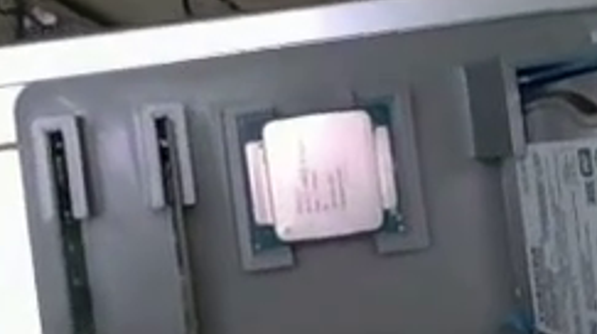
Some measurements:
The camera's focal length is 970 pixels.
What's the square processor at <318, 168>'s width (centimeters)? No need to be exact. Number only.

5

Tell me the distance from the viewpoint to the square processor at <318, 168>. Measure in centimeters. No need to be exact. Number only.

33

